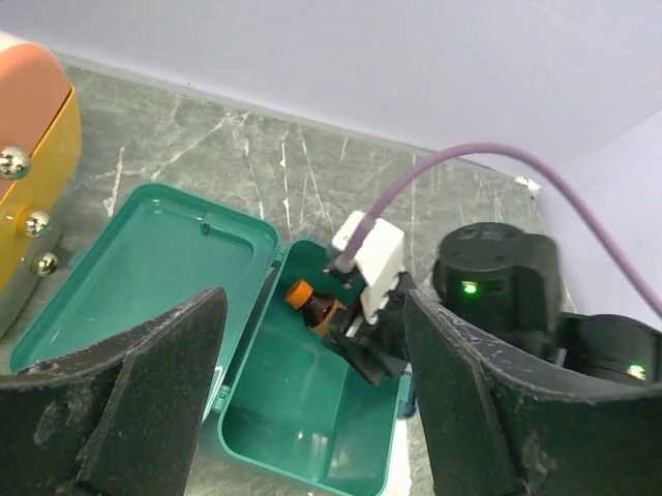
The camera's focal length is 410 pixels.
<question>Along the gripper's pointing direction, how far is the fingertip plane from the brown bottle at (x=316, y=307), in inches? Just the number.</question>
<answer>5.7</answer>
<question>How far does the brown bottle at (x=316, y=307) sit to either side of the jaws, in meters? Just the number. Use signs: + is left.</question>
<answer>0.018</answer>
